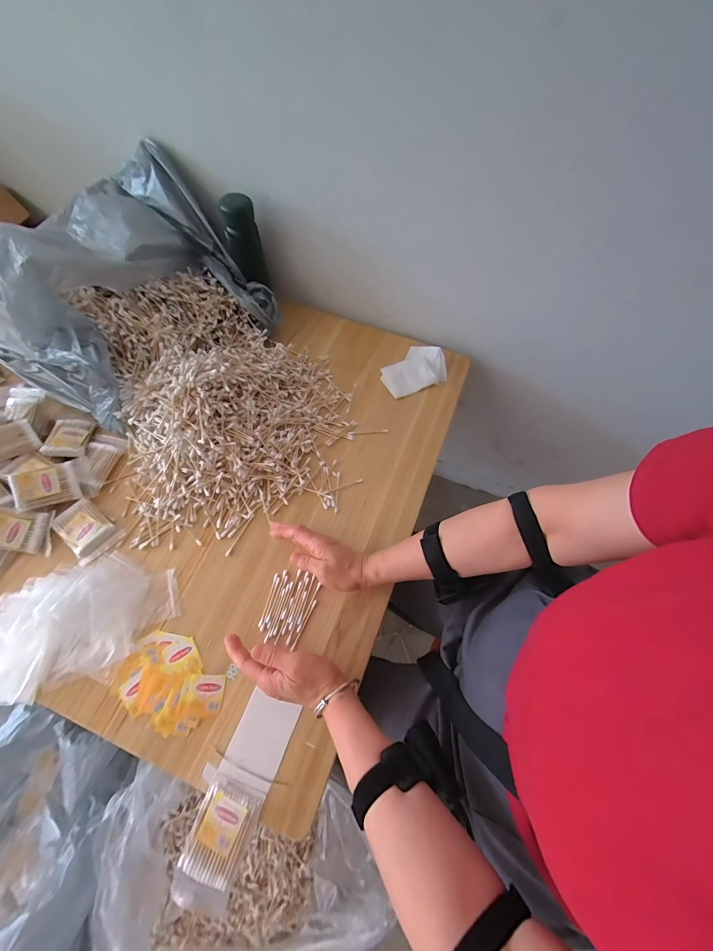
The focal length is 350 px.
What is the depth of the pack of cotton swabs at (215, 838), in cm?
34.7
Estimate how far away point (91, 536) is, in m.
0.46
